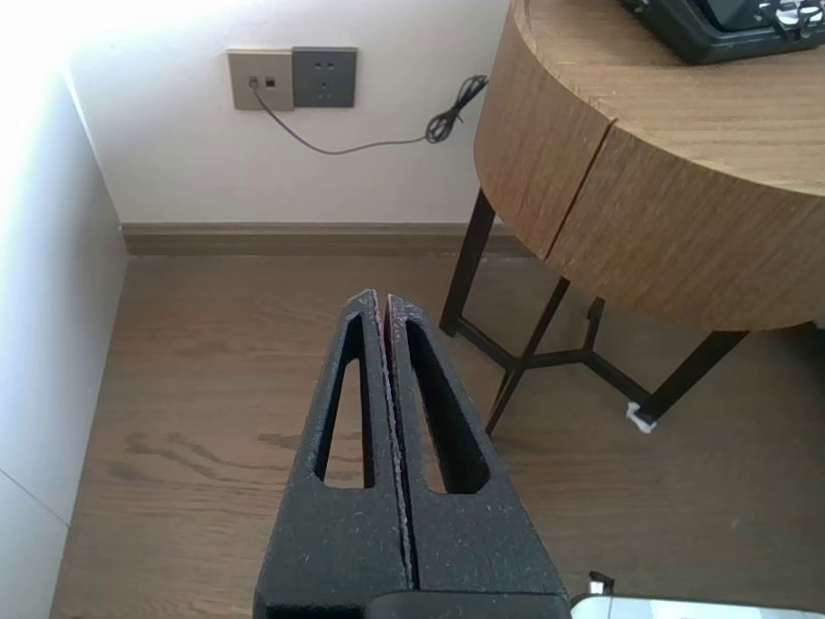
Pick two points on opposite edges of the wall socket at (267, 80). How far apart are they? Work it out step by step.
Physical size ≈ 8.4 cm
Edges: (231, 80), (292, 80)
Size in pixels = 292 − 231 = 61 px
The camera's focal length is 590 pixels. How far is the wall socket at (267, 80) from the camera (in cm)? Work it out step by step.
Depth = focal length × physical size / size in pixels = 590 × 8.4 / 61 = 81.2 cm
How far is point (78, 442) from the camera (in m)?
0.85
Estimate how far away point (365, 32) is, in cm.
76.5
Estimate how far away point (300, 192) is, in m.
1.00
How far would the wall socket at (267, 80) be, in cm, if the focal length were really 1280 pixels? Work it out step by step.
Depth = focal length × physical size / size in pixels = 1280 × 8.4 / 61 = 176.3 cm
